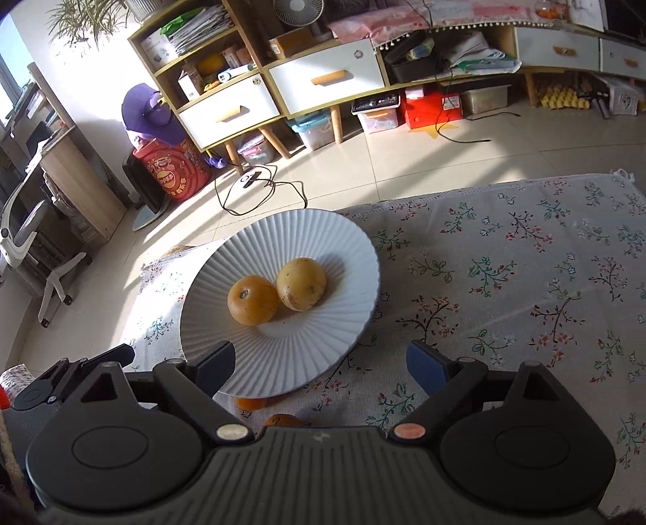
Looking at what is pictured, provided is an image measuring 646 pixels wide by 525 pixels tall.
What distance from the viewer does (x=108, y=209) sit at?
4.817ft

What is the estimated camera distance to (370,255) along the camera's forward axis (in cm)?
25.9

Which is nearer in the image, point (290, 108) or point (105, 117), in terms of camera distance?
point (290, 108)

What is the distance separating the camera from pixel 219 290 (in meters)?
0.319

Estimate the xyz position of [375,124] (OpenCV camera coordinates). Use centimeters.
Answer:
(20.9, -56.8, 103.3)

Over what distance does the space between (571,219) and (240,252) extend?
1.252ft

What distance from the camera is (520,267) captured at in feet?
0.775

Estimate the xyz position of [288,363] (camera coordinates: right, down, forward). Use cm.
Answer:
(-2.7, 7.3, 24.0)

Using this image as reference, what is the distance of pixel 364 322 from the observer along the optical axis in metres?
0.221

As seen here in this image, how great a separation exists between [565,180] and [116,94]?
1721mm

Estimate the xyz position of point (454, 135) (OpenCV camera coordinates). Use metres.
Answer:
(0.473, -0.492, 0.906)

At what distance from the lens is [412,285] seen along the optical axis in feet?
0.876

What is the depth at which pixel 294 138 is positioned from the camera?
1.175 m

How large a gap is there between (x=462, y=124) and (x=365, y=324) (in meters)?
1.048

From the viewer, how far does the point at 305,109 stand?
96.1cm

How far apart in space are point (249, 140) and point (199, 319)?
3.359 feet

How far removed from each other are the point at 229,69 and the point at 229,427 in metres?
1.204

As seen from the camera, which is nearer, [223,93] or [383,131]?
[223,93]

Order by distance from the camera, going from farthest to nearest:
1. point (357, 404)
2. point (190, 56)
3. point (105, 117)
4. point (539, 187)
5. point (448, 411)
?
point (105, 117)
point (190, 56)
point (539, 187)
point (357, 404)
point (448, 411)

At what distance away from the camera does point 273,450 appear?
0.161 feet

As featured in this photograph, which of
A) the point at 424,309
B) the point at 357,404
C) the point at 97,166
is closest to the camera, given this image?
the point at 357,404

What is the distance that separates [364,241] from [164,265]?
32.6 cm

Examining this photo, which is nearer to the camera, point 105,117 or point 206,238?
point 206,238
